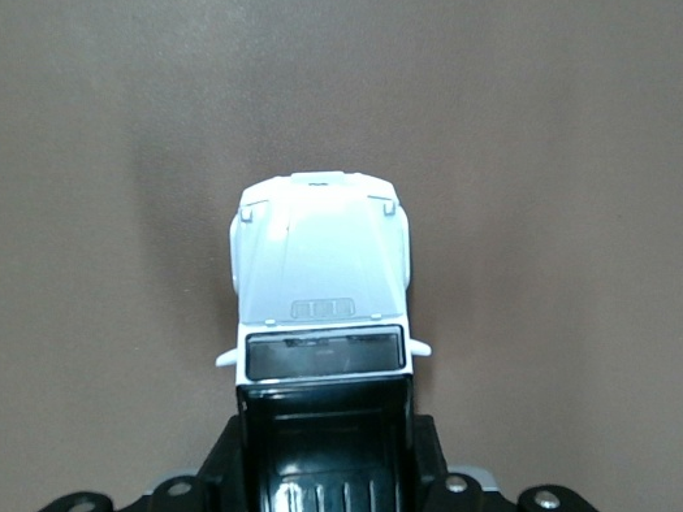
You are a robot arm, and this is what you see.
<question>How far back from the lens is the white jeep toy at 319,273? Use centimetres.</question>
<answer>Depth: 13.4 cm.</answer>
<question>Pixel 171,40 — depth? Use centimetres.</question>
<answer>Approximately 15.9 cm.</answer>
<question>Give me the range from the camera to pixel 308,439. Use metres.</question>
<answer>Roughly 0.127 m from the viewpoint.</answer>
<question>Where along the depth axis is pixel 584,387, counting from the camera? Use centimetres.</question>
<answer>It's about 17.6 cm away.</answer>
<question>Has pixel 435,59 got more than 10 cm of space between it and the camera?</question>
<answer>Yes.</answer>
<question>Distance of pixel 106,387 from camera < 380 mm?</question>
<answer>Yes.</answer>
